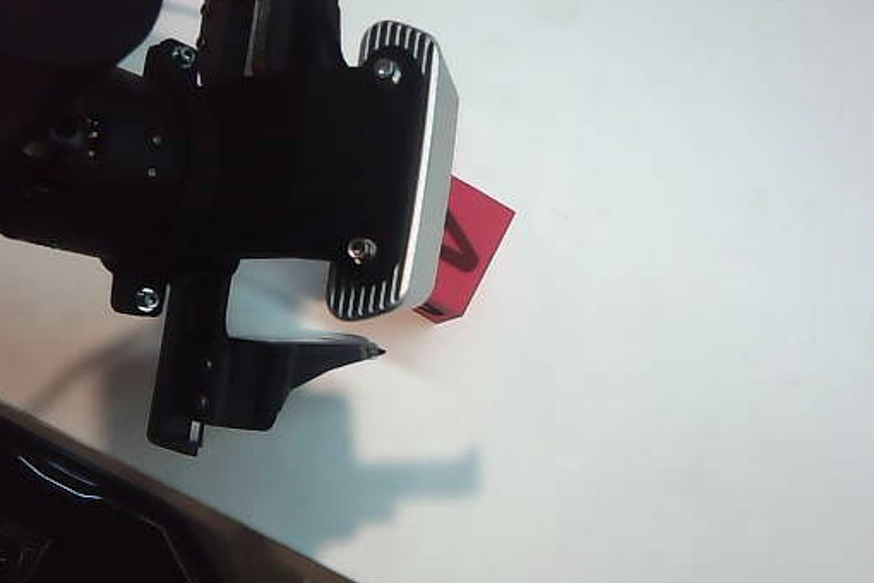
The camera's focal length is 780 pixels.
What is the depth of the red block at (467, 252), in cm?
31.7
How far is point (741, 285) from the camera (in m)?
0.40
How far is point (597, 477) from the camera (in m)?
0.38
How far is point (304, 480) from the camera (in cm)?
35.4
